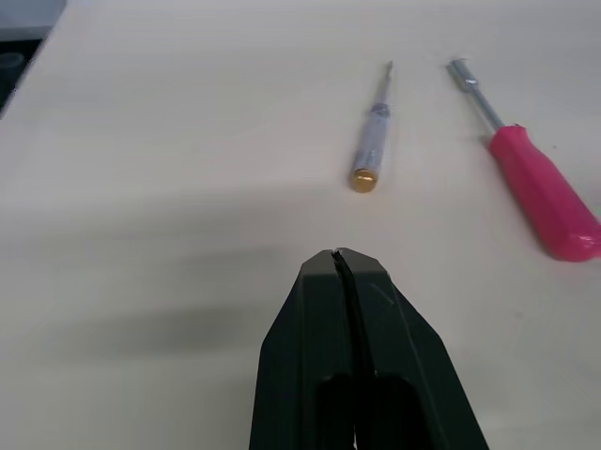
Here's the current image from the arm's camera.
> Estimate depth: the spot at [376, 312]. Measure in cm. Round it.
The camera is 7 cm from the spot at [376, 312].
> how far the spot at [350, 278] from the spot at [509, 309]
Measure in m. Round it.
Just about 0.11 m.
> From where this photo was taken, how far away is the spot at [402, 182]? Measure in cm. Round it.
I'd say 19 cm.
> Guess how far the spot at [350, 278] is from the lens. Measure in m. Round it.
0.07 m.
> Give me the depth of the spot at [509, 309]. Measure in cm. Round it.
15 cm, roughly.
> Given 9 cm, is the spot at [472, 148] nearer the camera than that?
no
